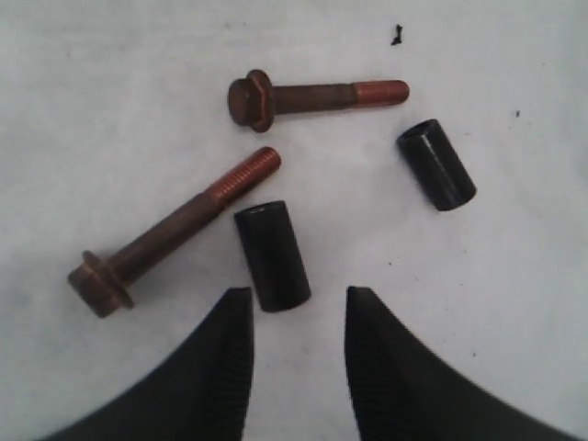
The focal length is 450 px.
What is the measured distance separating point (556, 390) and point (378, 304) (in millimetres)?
166

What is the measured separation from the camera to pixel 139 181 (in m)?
0.14

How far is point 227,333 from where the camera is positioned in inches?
3.57

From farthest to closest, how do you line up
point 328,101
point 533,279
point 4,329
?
point 533,279 > point 328,101 > point 4,329

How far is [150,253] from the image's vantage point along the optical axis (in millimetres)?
131

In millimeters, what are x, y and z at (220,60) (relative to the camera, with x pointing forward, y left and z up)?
(151, 25, 47)

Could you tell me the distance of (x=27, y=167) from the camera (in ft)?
0.41

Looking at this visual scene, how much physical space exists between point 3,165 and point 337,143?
0.11 m

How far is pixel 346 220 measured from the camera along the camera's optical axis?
17.0 centimetres

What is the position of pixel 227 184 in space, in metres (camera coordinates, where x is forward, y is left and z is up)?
(0.143, 0.021, 0.005)

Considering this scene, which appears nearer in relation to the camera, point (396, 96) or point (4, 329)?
point (4, 329)

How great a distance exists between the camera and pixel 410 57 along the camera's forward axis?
7.28 inches

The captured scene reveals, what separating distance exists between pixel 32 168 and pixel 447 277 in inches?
6.12

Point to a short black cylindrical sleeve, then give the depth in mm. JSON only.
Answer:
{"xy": [272, 256], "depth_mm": 142}

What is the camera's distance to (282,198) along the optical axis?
0.16m

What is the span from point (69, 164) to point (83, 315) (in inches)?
1.71

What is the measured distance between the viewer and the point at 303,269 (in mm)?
148

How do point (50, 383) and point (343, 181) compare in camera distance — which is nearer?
point (50, 383)
